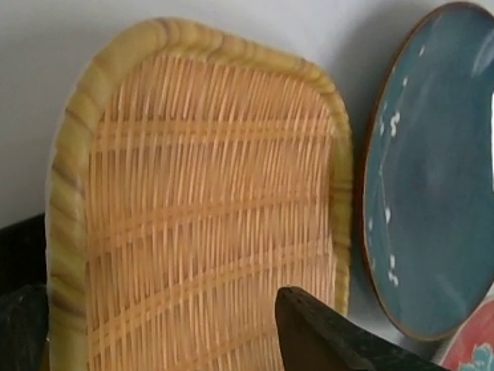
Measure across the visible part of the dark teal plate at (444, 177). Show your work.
Real size ≈ 21.4 cm
Edge pixels: (425, 339), (462, 2)
Size in pixels = sqrt((462 - 425)^2 + (339 - 2)^2) = 339 px
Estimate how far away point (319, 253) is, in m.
0.285
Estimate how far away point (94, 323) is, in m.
0.176
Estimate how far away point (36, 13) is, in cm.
18.8
